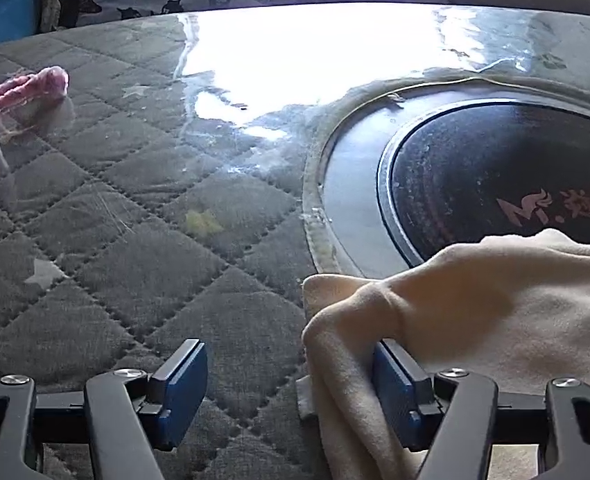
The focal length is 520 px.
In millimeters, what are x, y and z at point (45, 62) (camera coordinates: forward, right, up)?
(417, -231, 163)

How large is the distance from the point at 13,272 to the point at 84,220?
4.7 centimetres

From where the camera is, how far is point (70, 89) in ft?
1.205

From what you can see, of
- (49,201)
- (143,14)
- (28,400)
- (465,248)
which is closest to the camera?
(28,400)

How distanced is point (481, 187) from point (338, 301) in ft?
0.441

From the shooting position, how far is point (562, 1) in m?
1.568

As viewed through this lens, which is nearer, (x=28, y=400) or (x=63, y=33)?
(x=28, y=400)

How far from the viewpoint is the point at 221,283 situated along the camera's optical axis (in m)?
0.216

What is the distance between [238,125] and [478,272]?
19.0 cm

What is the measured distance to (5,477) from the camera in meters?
0.060

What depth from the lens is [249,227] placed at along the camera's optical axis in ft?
0.795

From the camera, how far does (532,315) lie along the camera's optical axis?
16.8 centimetres

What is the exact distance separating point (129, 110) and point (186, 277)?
169 millimetres

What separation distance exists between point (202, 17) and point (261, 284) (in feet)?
1.215

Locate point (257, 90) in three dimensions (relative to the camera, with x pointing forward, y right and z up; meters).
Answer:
(0.350, -0.026, 0.105)

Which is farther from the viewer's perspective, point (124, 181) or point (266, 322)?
point (124, 181)

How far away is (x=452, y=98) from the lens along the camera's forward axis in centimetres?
34.7

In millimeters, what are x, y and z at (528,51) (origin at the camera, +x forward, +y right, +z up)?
(420, 217, 173)

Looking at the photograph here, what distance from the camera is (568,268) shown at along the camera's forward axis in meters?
0.183

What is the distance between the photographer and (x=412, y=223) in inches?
9.83

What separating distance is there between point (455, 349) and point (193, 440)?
9.3 centimetres

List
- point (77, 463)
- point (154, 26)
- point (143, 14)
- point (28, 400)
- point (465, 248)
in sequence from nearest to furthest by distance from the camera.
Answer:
point (28, 400) < point (77, 463) < point (465, 248) < point (154, 26) < point (143, 14)

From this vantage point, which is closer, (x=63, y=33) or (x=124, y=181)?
(x=124, y=181)
